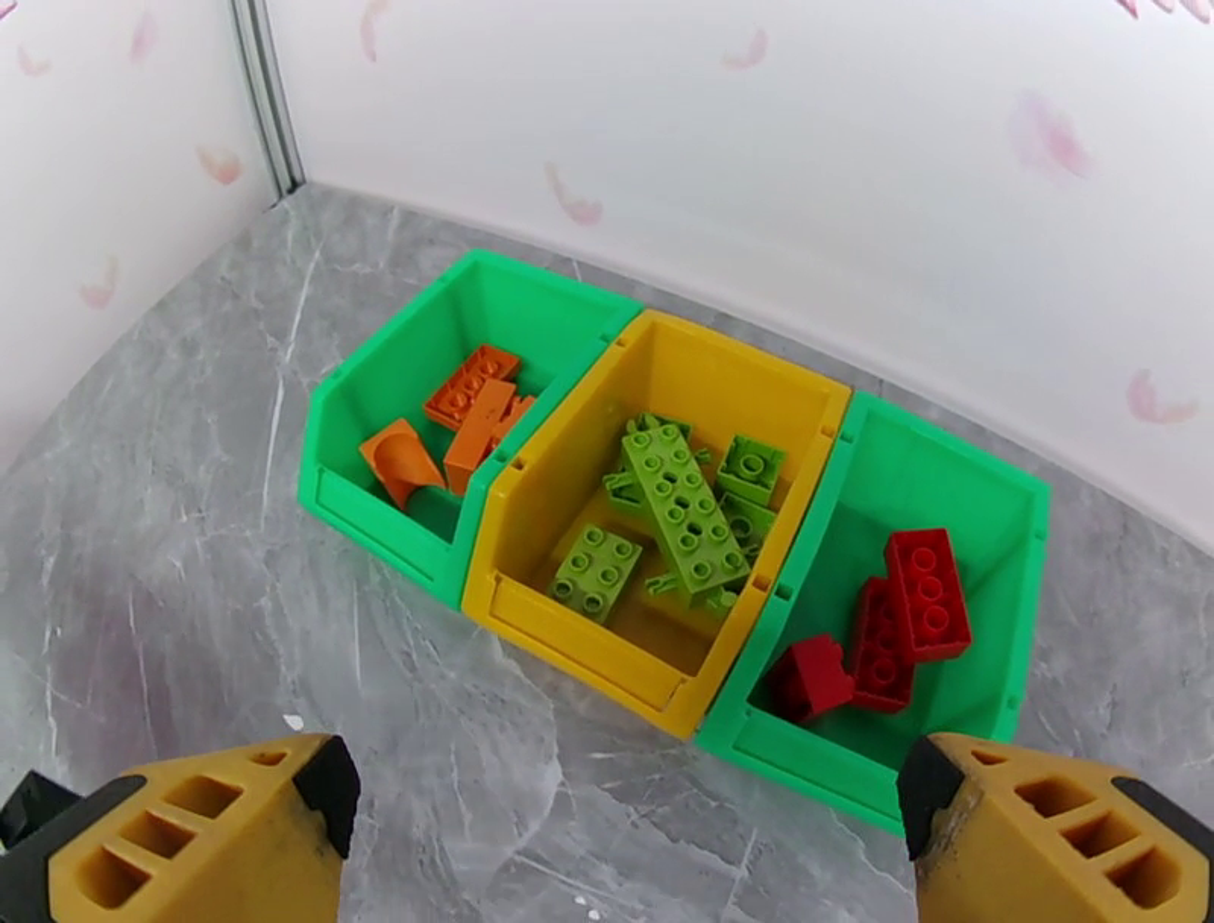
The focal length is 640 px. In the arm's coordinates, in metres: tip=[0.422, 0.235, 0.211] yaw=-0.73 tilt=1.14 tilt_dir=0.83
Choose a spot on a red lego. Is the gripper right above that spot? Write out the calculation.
Red lego: at (924, 585)
Spot straight below the gripper: (617, 849)
Error right in the picture ~ 0.146 m
Error up in the picture ~ 0.108 m
Picture right, in the arm's axes = (cos(yaw), sin(yaw)) = (cos(-0.73), sin(-0.73)) = (0.745, -0.667)
Picture up, in the arm's axes = (-sin(yaw), cos(yaw)) = (0.667, 0.745)
Move = error right * picture right + error up * picture up = 0.146 * (0.745, -0.667) + 0.108 * (0.667, 0.745) = (0.181, -0.017) m
Goal = tip + move = (0.422, 0.235) + (0.181, -0.017) = (0.603, 0.218) m
Length of the move = sqrt(0.181**2 + (-0.017)**2) = 0.182 m
Lined up (within 0.02 m)? 0.182 >= 0.02, so no
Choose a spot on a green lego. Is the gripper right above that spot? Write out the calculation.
Green lego: at (600, 562)
Spot straight below the gripper: (617, 849)
Error right in the picture ~ -0.009 m
Error up in the picture ~ 0.136 m
Picture right, in the arm's axes = (cos(yaw), sin(yaw)) = (cos(-0.73), sin(-0.73)) = (0.745, -0.667)
Picture up, in the arm's axes = (-sin(yaw), cos(yaw)) = (0.667, 0.745)
Move = error right * picture right + error up * picture up = -0.009 * (0.745, -0.667) + 0.136 * (0.667, 0.745) = (0.084, 0.107) m
Goal = tip + move = (0.422, 0.235) + (0.084, 0.107) = (0.506, 0.342) m
Length of the move = sqrt(0.084**2 + 0.107**2) = 0.136 m
Lined up (within 0.02 m)? 0.136 >= 0.02, so no
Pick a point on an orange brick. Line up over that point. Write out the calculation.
Orange brick: at (500, 395)
Spot straight below the gripper: (617, 849)
Error right in the picture ~ -0.068 m
Error up in the picture ~ 0.235 m
Picture right, in the arm's axes = (cos(yaw), sin(yaw)) = (cos(-0.73), sin(-0.73)) = (0.745, -0.667)
Picture up, in the arm's axes = (-sin(yaw), cos(yaw)) = (0.667, 0.745)
Move = error right * picture right + error up * picture up = -0.068 * (0.745, -0.667) + 0.235 * (0.667, 0.745) = (0.106, 0.220) m
Goal = tip + move = (0.422, 0.235) + (0.106, 0.220) = (0.528, 0.455) m
Length of the move = sqrt(0.106**2 + 0.220**2) = 0.244 m
Lined up before moving (within 0.02 m)? 0.244 >= 0.02, so no
